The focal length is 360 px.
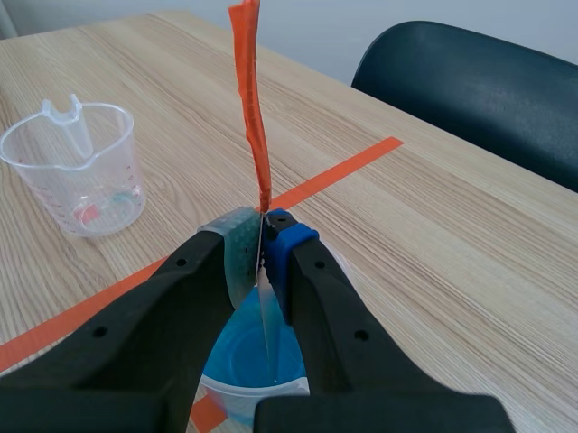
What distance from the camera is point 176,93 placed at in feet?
1.634

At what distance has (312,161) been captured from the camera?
1.287ft

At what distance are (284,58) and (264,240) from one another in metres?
0.548

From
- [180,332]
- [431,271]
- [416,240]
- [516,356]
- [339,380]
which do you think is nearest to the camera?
[339,380]

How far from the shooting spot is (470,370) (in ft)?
0.770

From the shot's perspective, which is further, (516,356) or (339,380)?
(516,356)

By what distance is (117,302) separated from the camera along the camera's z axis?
0.072 metres

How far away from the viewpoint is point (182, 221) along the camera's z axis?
1.064ft

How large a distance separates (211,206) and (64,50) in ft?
1.631

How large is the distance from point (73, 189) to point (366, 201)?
250mm

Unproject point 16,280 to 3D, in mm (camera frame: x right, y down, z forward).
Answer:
(-220, 52, 276)

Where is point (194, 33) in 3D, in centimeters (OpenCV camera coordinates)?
(-19.2, -34.6, 67.0)

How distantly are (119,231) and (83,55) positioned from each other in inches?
17.41

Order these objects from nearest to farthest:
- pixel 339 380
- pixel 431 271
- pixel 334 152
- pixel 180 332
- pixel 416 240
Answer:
pixel 339 380 < pixel 180 332 < pixel 431 271 < pixel 416 240 < pixel 334 152

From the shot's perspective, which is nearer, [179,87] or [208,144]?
[208,144]

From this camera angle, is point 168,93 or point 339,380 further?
point 168,93

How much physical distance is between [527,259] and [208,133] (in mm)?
359

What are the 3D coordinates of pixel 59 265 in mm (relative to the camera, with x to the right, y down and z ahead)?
(-193, 42, 287)

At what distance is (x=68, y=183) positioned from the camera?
249mm

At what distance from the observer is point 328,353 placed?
0.068 metres

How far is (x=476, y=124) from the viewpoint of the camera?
45.8 cm

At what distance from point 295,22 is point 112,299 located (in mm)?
633

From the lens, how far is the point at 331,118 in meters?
0.459
